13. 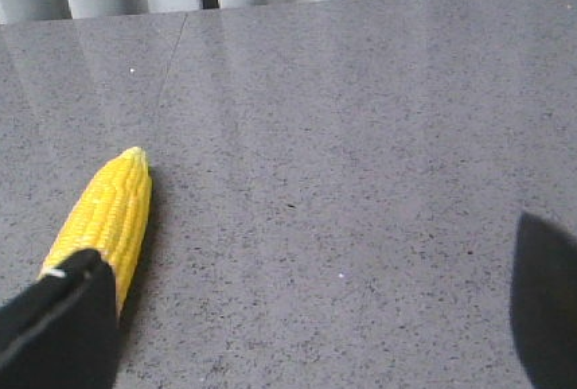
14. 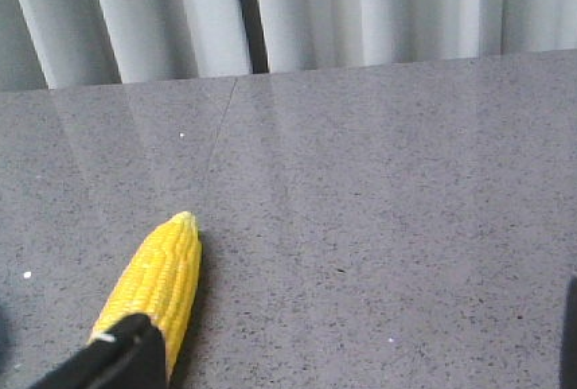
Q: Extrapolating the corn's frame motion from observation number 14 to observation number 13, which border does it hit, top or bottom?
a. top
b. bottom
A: a.
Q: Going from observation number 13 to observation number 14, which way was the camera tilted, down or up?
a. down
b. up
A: b.
